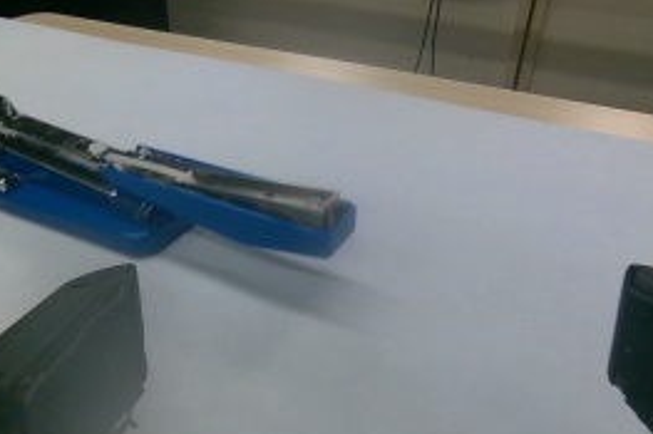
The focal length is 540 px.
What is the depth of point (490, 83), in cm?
140.4
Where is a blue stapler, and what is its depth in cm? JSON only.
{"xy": [125, 197], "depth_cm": 23.7}
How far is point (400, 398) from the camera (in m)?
0.177
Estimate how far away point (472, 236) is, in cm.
24.7
